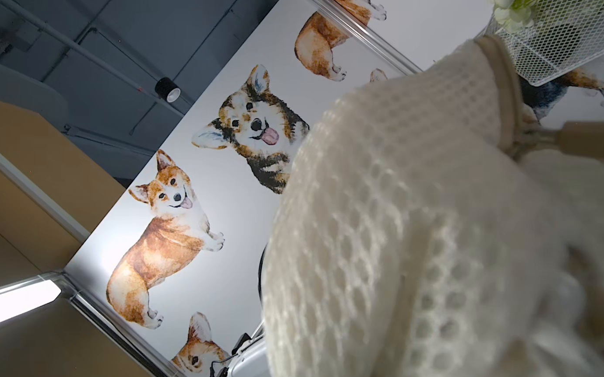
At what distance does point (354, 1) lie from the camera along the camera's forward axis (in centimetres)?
77.6

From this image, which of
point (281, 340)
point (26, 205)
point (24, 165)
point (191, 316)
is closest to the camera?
point (281, 340)

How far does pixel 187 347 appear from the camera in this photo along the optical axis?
0.853m

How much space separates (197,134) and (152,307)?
1.518ft

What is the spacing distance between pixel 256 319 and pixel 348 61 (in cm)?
74.6

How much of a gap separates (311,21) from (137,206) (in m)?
0.719

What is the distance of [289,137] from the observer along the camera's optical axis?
2.807 ft

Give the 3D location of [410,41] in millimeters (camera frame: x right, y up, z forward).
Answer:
(294, 374, 756)

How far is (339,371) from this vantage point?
0.222ft

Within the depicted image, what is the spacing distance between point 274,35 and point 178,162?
0.453 meters

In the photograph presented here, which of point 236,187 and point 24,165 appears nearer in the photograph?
point 236,187

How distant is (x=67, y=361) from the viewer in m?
0.865

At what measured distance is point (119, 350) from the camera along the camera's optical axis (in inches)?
33.29

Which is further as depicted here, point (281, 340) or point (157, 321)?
point (157, 321)

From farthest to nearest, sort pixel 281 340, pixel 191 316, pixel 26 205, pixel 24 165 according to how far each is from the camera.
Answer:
1. pixel 24 165
2. pixel 26 205
3. pixel 191 316
4. pixel 281 340

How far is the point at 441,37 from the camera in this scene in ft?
2.192

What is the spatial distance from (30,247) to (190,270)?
0.610 metres

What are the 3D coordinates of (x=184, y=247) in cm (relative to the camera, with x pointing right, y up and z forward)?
(-32.8, -15.0, 85.9)

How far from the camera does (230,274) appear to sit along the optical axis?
0.853 meters

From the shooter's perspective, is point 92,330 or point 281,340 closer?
point 281,340

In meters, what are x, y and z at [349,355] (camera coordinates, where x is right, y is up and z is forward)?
(0.011, -0.034, 0.068)

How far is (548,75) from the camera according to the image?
1.318 feet

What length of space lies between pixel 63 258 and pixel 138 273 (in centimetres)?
38.9
